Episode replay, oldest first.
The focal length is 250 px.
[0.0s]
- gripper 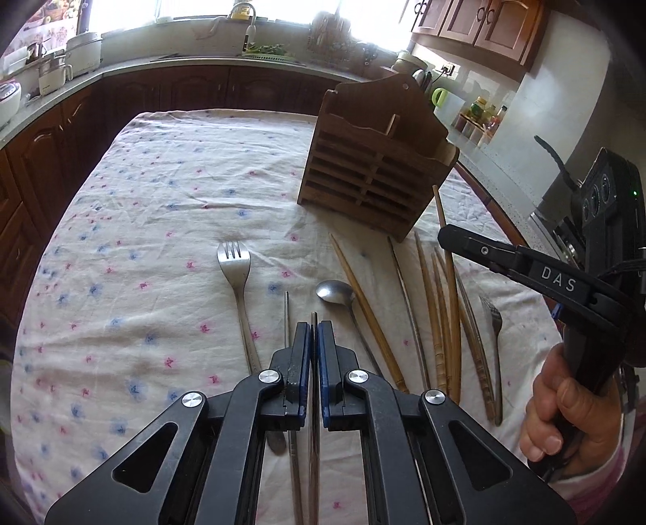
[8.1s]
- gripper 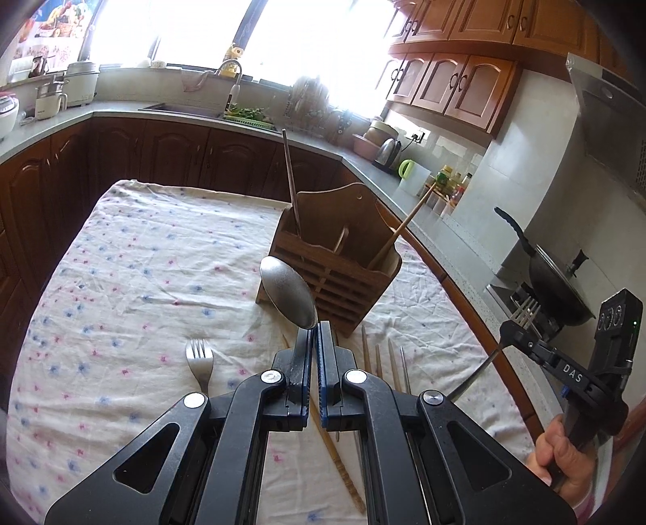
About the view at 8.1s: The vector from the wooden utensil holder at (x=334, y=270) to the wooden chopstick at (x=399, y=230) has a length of 4.2 inches.
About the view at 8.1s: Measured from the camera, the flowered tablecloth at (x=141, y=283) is 10.6 inches away.
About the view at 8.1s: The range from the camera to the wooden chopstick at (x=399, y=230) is 12.3 inches.
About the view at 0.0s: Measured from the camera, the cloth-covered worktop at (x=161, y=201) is 9.4 inches away.
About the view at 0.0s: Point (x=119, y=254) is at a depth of 7.3 inches.
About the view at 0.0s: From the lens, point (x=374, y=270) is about 10.1 inches away.
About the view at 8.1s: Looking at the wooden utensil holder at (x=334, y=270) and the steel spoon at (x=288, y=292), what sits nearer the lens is the steel spoon.
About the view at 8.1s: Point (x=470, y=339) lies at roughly 17.5 inches from the camera.
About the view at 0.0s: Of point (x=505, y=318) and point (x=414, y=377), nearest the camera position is point (x=414, y=377).
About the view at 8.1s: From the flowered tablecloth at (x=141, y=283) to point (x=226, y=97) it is 62.1 inches.
